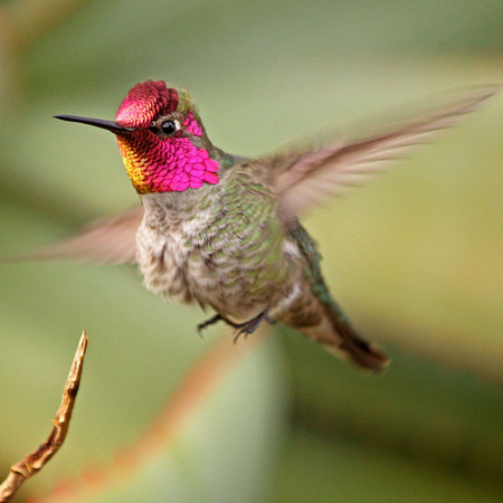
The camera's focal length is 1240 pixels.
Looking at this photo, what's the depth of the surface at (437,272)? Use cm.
38
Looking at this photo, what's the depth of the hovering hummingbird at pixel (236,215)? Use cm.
27
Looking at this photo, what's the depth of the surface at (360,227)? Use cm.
39
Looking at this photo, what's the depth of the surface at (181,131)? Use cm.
25
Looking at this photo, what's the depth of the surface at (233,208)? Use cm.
27
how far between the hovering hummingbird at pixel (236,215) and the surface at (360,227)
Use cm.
13
